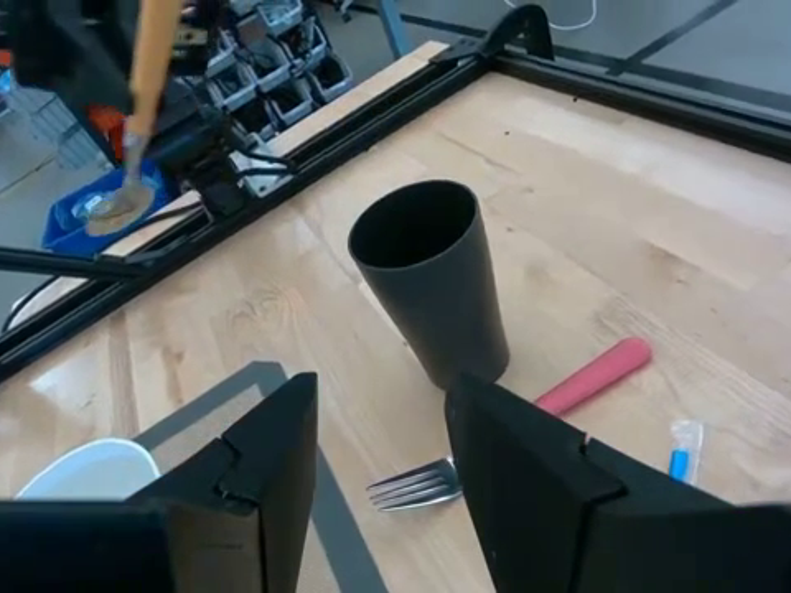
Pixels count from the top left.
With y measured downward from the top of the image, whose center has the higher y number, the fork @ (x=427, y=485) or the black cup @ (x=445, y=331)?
the fork
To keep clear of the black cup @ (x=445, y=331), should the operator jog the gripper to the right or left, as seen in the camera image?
left
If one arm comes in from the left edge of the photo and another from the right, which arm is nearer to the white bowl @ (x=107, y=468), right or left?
left
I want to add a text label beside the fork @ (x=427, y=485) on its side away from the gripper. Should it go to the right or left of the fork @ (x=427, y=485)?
right
